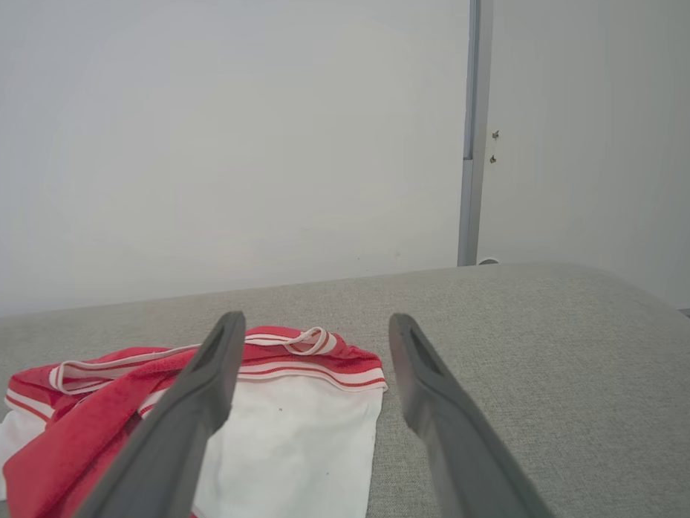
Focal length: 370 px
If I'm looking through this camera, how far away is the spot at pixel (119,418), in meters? Approx. 0.182 meters.
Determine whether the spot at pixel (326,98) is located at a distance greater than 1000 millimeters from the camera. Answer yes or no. No.
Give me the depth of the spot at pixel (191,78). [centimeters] Approx. 46.6 centimeters.
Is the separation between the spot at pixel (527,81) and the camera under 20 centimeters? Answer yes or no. No.
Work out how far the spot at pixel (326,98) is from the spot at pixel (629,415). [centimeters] Approx. 45.0 centimeters.
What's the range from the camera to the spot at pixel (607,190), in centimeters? Approx. 62.2 centimeters.
